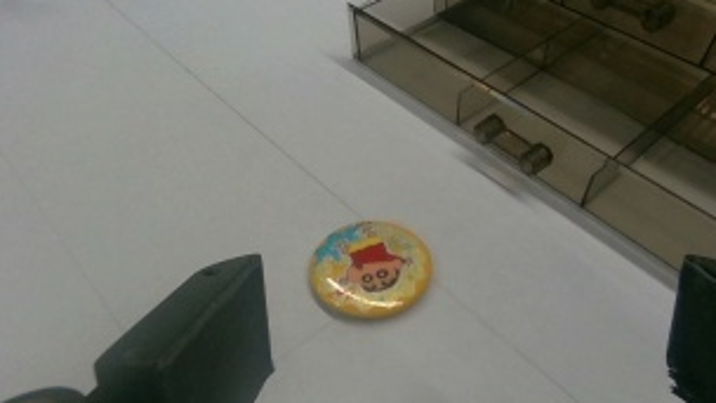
To pick up the round domed badge at (370, 265), how wide is it across? Give it in mm.
43 millimetres
How much distance separates the camera from the round domed badge at (370, 265)? Give it in mm.
184 millimetres
